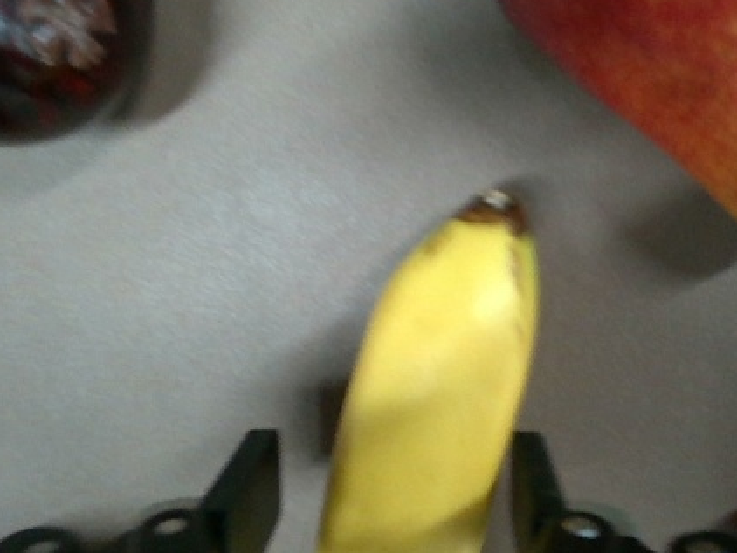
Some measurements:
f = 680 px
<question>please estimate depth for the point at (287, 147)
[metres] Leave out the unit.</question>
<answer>0.163</answer>
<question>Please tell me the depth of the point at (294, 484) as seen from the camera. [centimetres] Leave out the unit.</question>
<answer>18.0</answer>
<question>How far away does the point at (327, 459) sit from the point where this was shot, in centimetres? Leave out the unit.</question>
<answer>17.7</answer>
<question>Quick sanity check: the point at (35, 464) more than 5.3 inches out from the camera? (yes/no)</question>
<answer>Yes</answer>
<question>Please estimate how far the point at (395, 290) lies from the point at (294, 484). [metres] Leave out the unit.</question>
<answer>0.071</answer>
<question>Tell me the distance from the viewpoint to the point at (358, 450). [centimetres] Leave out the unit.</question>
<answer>13.7</answer>
